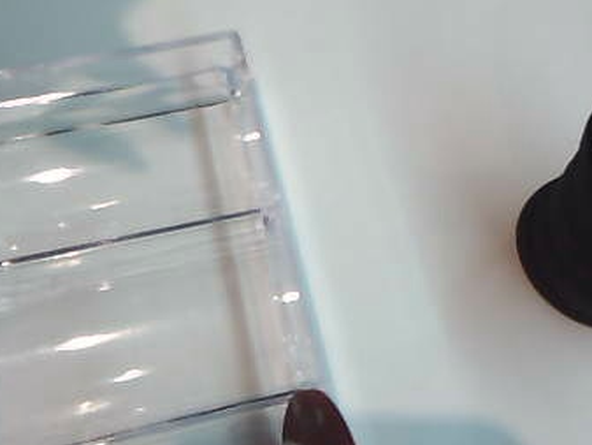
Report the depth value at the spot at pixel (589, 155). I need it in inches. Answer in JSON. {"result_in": 5.9}
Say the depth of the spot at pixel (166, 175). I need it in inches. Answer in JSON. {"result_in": 7.7}
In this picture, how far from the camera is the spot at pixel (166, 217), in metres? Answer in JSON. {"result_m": 0.192}
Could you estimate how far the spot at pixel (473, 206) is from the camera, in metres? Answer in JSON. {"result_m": 0.197}
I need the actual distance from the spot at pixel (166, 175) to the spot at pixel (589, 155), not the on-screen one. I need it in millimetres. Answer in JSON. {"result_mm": 99}
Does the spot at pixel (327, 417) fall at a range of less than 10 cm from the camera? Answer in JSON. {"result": false}
